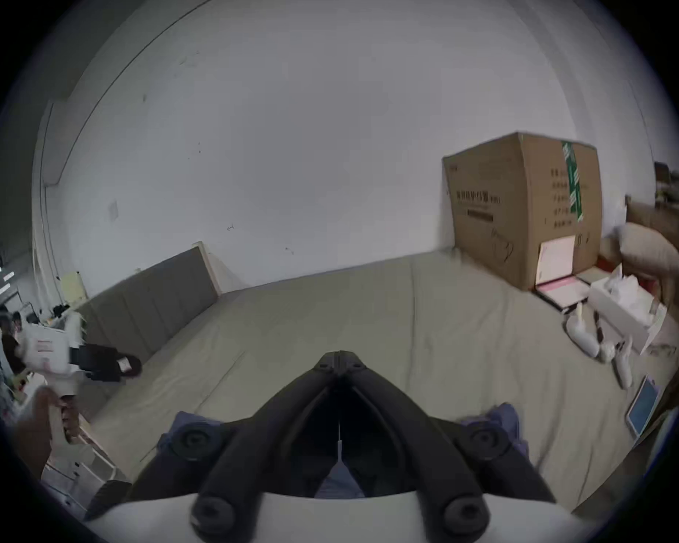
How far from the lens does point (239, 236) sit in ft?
3.726

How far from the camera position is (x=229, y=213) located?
1.089 m

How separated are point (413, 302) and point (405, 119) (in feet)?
2.950

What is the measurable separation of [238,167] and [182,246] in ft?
2.287

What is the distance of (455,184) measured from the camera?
0.868 m

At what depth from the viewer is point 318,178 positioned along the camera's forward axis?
0.994 meters

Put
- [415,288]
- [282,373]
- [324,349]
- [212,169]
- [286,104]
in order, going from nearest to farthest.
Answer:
[282,373] < [324,349] < [415,288] < [286,104] < [212,169]

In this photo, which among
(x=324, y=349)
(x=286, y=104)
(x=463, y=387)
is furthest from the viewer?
(x=286, y=104)

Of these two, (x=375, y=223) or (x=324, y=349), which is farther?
(x=375, y=223)

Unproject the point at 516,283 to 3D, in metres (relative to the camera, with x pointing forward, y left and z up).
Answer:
(0.535, -0.594, -0.044)

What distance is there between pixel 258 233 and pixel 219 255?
336 millimetres

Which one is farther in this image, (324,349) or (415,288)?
(415,288)

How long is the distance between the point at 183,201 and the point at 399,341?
1.463 metres

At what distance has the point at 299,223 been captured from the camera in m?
1.085

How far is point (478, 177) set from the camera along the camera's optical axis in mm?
649

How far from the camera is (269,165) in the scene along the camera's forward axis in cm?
98.3

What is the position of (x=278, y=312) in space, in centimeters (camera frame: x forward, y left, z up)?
(79.9, 24.3, -16.5)

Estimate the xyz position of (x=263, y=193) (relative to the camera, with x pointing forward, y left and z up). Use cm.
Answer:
(103.7, 41.3, 42.6)

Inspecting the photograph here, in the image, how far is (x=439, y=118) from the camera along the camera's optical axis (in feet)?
2.687

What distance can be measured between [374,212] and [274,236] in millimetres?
563

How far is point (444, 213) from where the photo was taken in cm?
100.3

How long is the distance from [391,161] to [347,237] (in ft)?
1.504

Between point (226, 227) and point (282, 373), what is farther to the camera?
point (226, 227)
